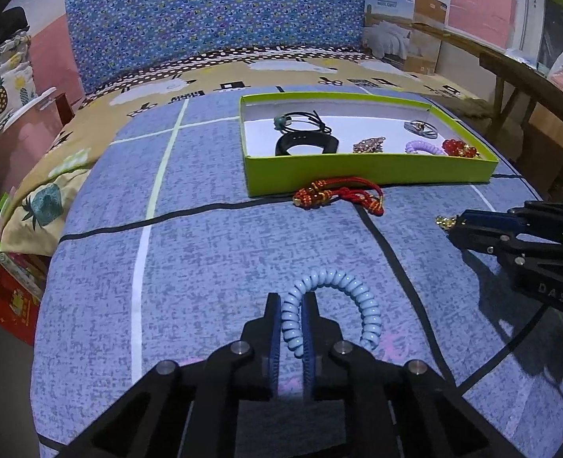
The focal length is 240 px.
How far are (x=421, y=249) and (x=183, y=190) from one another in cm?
18.6

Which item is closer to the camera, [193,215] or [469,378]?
[469,378]

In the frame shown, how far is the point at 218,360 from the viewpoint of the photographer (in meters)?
0.07

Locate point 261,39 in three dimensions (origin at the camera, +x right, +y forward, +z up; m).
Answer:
(-0.122, 1.042, 1.047)

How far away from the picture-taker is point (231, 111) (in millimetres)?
299

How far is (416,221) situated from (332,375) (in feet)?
0.47

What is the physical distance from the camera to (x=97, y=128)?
0.47 m

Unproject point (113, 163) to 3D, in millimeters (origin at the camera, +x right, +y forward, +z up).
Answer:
(-193, 224, 77)

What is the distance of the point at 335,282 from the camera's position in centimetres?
13.0

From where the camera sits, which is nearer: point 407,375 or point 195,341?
point 407,375

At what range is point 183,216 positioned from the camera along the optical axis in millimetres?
167

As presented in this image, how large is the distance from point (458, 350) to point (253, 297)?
123 mm

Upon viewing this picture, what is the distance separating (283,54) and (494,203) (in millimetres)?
1195

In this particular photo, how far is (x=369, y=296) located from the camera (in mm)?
122

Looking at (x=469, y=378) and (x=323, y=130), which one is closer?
(x=469, y=378)

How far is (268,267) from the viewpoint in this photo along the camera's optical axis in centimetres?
14.0

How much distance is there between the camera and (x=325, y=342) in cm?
8.1

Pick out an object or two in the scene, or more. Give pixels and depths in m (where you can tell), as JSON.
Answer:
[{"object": "blue patterned headboard", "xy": [230, 16]}, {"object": "floor", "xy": [3, 380]}, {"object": "green tray", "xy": [373, 171], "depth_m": 0.176}, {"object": "wooden bench", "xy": [531, 80]}, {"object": "light blue coil hair tie", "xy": [353, 286]}]
